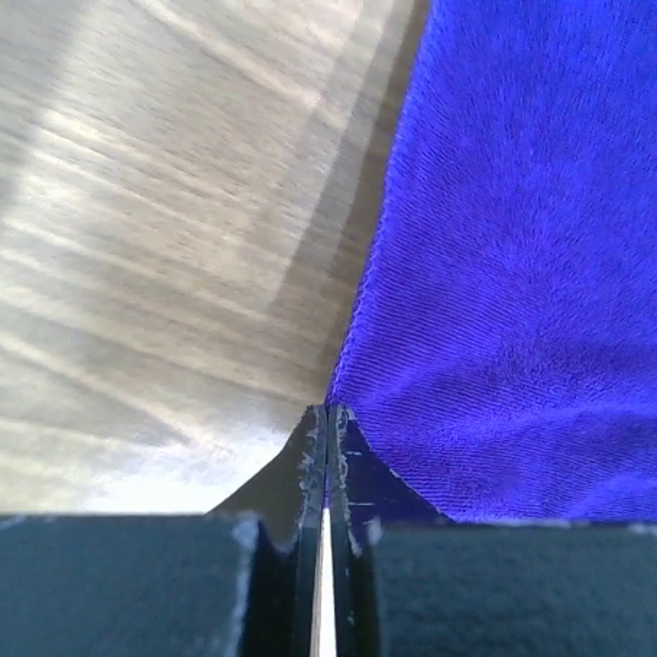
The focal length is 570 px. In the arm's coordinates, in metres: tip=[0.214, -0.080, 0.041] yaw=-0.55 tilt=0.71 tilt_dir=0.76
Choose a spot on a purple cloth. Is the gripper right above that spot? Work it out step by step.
Purple cloth: pixel (568, 348)
Where the gripper would land: (304, 385)
Error right in the picture ≈ 0.089 m
Error up in the picture ≈ 0.009 m
Picture right, in the arm's axes = (cos(yaw), sin(yaw)) = (cos(-0.55), sin(-0.55)) = (0.853, -0.523)
Picture up, in the arm's axes = (-sin(yaw), cos(yaw)) = (0.523, 0.853)
Move = error right * picture right + error up * picture up = 0.089 * (0.853, -0.523) + 0.009 * (0.523, 0.853) = (0.081, -0.039) m
New position = tip + move = (0.214, -0.080) + (0.081, -0.039) = (0.295, -0.119) m
Length of the move = sqrt(0.081^2 + (-0.039)^2) = 0.090 m
Lined up (within 0.02 m)? 0.090 >= 0.02, so no
